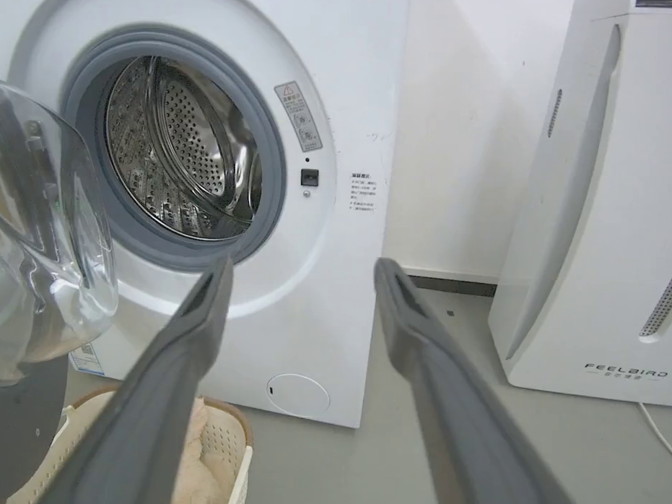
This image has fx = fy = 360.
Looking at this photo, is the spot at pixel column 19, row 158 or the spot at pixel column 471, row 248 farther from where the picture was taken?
Probably the spot at pixel column 471, row 248.
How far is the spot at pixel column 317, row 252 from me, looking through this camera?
Looks like 477 millimeters.
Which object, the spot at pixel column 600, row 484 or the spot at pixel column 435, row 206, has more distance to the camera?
the spot at pixel column 435, row 206
